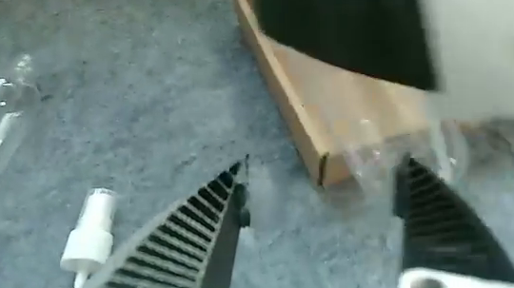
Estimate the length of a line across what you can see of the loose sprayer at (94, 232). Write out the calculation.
Real size ≈ 4.6 cm
Edges: (76, 274), (113, 191)
Size in pixels = √((113 - 76)² + (274 - 191)²) = 91 px
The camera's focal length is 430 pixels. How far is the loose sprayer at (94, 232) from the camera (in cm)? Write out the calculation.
Depth = focal length × real size / size in pixels = 430 × 4.6 / 91 = 21.7 cm
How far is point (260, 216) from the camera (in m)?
0.243
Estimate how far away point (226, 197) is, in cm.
11.7
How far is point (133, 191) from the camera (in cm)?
25.5
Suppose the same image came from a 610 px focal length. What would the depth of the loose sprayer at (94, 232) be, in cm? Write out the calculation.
Depth = focal length × real size / size in pixels = 610 × 4.6 / 91 = 30.8 cm
